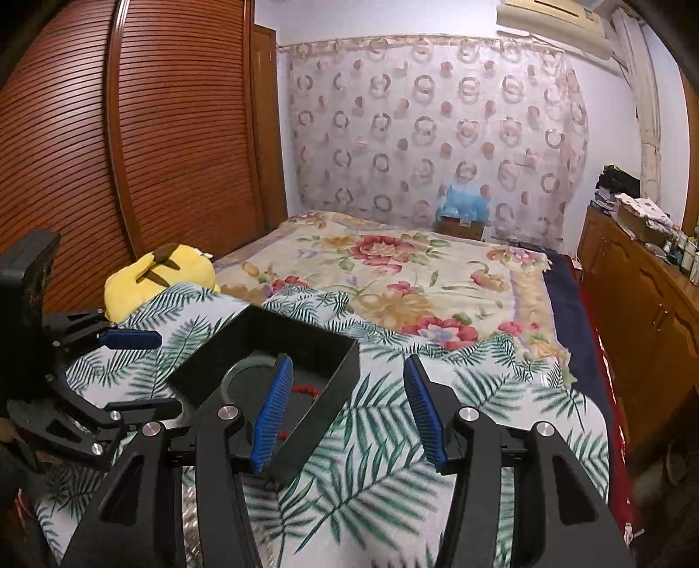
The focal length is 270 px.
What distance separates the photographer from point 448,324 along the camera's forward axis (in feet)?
2.343

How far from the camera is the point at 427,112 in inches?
59.55

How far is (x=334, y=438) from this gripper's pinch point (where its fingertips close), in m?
0.114

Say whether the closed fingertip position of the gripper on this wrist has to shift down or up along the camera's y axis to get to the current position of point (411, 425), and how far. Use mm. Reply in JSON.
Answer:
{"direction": "down", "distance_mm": 76}

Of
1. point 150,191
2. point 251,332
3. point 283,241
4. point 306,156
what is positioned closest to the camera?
point 251,332

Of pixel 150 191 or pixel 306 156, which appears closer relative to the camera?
pixel 150 191

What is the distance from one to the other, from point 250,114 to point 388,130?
1064 mm

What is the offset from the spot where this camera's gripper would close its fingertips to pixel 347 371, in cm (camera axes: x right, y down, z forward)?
(-0.2, 2.6, 8.5)

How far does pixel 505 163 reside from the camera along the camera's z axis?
1475 mm

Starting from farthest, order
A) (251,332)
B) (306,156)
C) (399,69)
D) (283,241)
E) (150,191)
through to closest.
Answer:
1. (306,156)
2. (399,69)
3. (283,241)
4. (150,191)
5. (251,332)

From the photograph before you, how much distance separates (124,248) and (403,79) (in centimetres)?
194.2

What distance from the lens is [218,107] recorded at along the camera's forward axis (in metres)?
0.858

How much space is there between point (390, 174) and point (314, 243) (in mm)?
1062

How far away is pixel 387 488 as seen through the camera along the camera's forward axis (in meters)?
0.164

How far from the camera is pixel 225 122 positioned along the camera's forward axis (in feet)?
3.046

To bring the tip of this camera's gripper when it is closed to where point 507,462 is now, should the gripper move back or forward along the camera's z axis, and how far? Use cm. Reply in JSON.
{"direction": "back", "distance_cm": 6.9}

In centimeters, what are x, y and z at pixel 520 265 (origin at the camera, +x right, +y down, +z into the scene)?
(75.2, -12.9, 100.2)

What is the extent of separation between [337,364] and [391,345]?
16.63 inches

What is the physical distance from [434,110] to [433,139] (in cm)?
21.9

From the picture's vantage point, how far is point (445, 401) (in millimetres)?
84

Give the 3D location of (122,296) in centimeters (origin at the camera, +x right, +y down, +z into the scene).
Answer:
(-56.2, 0.5, 49.7)

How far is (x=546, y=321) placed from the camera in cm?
70.2

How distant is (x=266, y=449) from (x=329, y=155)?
2213mm

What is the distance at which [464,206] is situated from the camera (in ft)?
5.597

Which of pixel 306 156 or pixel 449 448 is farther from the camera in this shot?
pixel 306 156

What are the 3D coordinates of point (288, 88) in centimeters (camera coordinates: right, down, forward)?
(-49.9, -172.7, 172.0)

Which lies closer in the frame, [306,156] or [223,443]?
[223,443]
